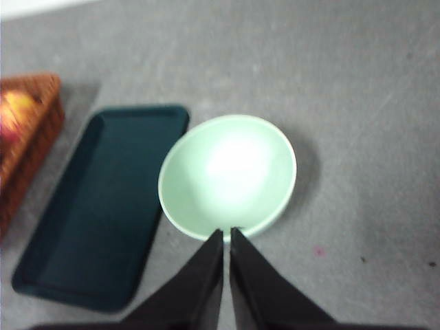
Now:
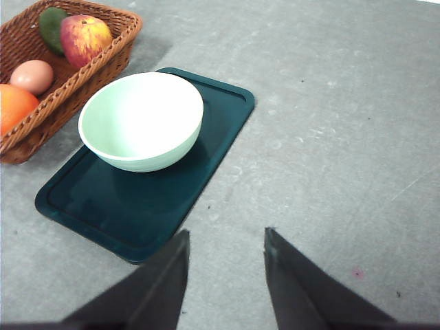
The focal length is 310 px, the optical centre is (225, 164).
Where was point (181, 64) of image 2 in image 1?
[113, 101]
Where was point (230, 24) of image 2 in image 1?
[150, 42]
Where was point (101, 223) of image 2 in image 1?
[74, 286]
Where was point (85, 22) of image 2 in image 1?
[5, 99]
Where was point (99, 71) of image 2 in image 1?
[33, 140]
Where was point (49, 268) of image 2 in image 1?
out of view
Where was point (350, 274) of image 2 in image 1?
[312, 255]
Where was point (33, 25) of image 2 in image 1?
out of view
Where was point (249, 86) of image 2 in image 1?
[179, 99]
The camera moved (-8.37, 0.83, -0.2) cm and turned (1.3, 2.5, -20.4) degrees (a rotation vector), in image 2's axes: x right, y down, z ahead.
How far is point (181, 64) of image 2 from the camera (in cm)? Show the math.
Same point in image 1: (113, 101)
Lens distortion: small
Without the rotation = (113, 101) rotated by (-1.3, -2.5, 20.4) degrees = (127, 70)
Parallax in x = 127 - 181 = -54 px
Pixels from centre = 127 - 225 = -98 px
Depth = (focal length * move right - pixels from centre * move ahead) / parallax = (310 * (-8.37) - (-98) * (-0.2)) / (-54) = (-2594.7 - 19.6) / (-54) = -2614.3 / (-54) = 48.4 cm
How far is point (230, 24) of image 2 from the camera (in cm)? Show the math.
Same point in image 1: (150, 42)
Lens distortion: small
Without the rotation = (150, 42) rotated by (-1.3, -2.5, 20.4) degrees = (183, 28)
Parallax in x = 183 - 230 = -47 px
Pixels from centre = 183 - 225 = -42 px
Depth = (focal length * move right - pixels from centre * move ahead) / parallax = (310 * (-8.37) - (-42) * (-0.2)) / (-47) = (-2594.7 - 8.4) / (-47) = -2603.1 / (-47) = 55.4 cm
